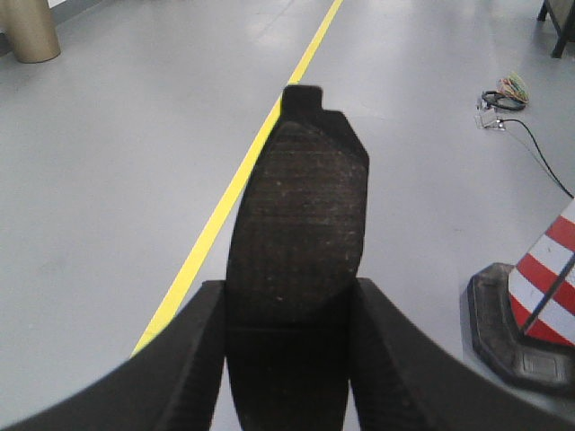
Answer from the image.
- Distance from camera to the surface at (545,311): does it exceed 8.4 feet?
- No.
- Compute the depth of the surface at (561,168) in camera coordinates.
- About 5.9 feet.
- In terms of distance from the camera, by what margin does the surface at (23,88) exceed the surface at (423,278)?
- About 2.9 feet.
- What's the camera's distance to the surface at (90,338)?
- About 4.0 feet.
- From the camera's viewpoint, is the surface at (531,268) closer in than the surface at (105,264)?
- Yes.
